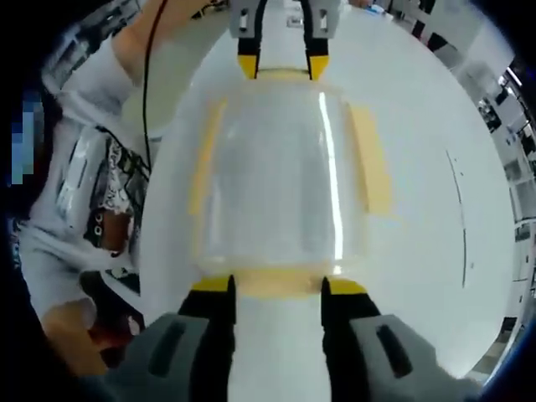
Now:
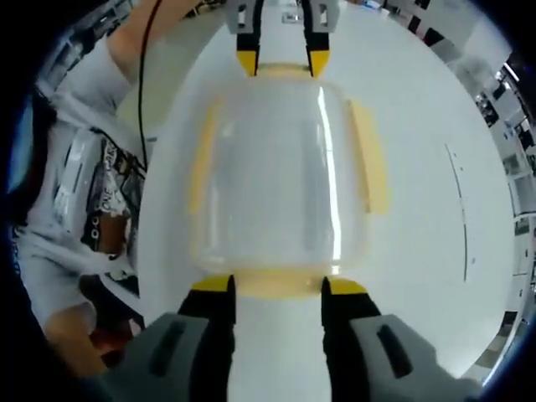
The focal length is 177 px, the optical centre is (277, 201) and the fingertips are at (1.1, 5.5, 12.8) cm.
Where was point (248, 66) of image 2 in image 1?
[248, 70]
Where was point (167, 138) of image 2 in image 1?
[171, 139]
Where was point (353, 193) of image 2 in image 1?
[353, 195]
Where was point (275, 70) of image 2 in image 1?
[276, 73]
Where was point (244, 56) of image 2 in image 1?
[245, 60]
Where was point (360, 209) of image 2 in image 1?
[359, 211]
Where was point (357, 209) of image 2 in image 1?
[356, 211]
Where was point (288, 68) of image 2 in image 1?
[289, 71]
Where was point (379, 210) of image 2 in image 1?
[379, 212]
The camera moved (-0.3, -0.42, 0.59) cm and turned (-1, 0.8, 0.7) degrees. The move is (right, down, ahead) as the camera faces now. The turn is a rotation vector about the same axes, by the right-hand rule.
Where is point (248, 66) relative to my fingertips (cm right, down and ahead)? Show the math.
Same point in image 1: (248, 70)
Lens distortion: too large to triangulate
Estimated depth ≈ 15.1 cm
Right of the camera ≈ -3.2 cm
Down from the camera ≈ -14.8 cm
From the fingertips = (right, down, depth) − fingertips = (-3.2, -14.8, 15.1) − (1.1, 5.5, 12.8) = (-4.3, -20.3, 2.3) cm
Between the fingers? no
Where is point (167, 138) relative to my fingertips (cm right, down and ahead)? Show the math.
Same point in image 1: (171, 139)
Lens distortion: too large to triangulate
Estimated depth ≈ 23.0 cm
Right of the camera ≈ -17.6 cm
Down from the camera ≈ -10.0 cm
From the fingertips = (right, down, depth) − fingertips = (-17.6, -10.0, 23.0) − (1.1, 5.5, 12.8) = (-18.7, -15.5, 10.2) cm
Between the fingers? no
